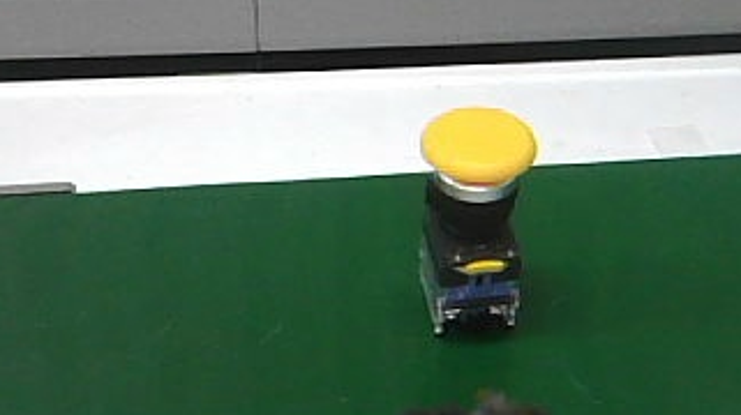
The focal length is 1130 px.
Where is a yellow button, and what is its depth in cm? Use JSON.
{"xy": [476, 146], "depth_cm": 37.0}
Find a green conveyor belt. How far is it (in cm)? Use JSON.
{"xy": [61, 342], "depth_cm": 38.7}
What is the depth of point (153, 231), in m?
0.434
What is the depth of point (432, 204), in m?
0.382
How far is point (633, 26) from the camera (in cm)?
67.9
